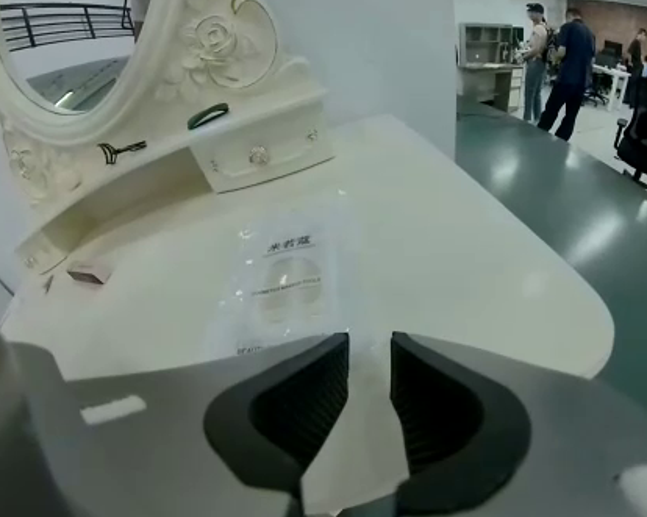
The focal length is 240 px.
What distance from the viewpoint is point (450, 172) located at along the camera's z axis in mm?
206

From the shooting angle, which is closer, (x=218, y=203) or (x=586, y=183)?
(x=218, y=203)

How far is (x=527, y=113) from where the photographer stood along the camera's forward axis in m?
1.866

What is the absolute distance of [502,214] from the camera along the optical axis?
15.3 cm

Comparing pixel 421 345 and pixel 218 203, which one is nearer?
pixel 421 345

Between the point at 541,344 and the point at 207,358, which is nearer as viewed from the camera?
the point at 541,344

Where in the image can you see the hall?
[568,58]

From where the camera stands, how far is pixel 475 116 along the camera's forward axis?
6.821 feet

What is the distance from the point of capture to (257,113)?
221 millimetres

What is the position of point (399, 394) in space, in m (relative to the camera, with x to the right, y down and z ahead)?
(0.032, 0.064, 0.100)

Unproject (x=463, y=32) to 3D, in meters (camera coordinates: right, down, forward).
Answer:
(1.715, -2.957, 1.850)

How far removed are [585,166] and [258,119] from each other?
243.4 centimetres

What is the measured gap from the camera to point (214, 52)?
0.808 ft

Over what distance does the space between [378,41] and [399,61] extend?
0.053 metres

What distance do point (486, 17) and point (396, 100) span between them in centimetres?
373.9

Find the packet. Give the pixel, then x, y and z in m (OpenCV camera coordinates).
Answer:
(277,275), at (-0.035, 0.013, 0.185)

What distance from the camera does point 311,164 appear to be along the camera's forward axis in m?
0.287

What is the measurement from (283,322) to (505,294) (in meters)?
0.142

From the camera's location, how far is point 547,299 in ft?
0.342
